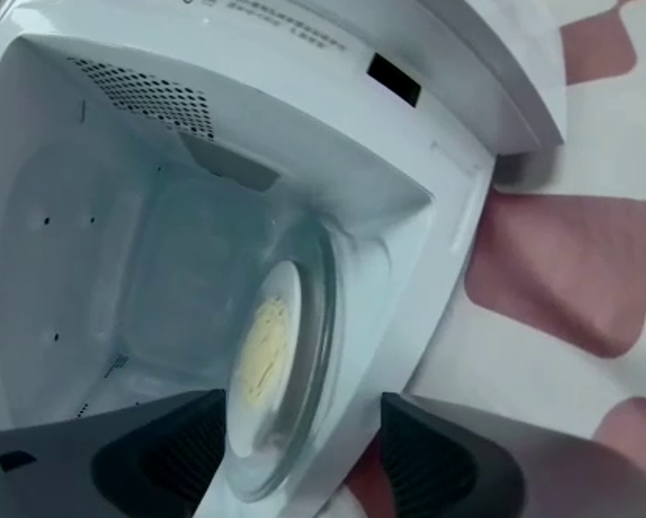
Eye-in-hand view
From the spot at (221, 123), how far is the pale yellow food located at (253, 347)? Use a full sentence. The actual distance between the spot at (221, 123) and the pale yellow food located at (253, 347) is close to 153mm.
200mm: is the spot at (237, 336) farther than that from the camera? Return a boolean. True
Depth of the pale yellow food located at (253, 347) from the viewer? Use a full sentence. The camera depth at the pale yellow food located at (253, 347) is 171mm.
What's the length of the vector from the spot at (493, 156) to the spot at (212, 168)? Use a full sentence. A straight line from the spot at (493, 156) to the spot at (212, 168) would be 219mm long.
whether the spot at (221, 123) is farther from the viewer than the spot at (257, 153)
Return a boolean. False
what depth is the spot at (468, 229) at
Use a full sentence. The range from the camera to the spot at (468, 229) is 99mm.
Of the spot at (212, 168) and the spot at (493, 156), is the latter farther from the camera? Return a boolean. False
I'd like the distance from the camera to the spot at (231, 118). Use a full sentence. The camera depth at the spot at (231, 118) is 87mm.
